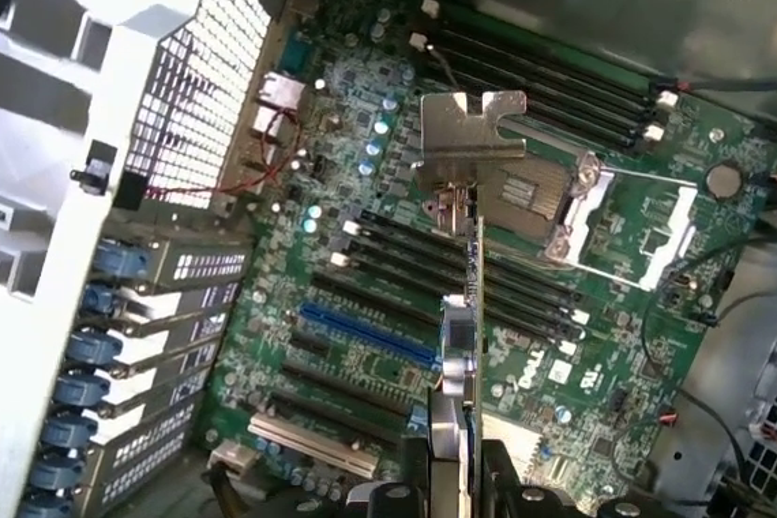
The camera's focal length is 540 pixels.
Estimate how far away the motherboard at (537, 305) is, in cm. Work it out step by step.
True size ≈ 29.5 cm
Opposite edges: (252, 198), (692, 363)
Apparent size = √((692 − 252)² + (363 − 198)²) = 470 px
Distance = focal length × true size ÷ apparent size = 540 × 29.5 ÷ 470 = 33.9 cm
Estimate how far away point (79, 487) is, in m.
0.247
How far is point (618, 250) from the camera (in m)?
0.330
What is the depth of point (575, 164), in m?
0.324
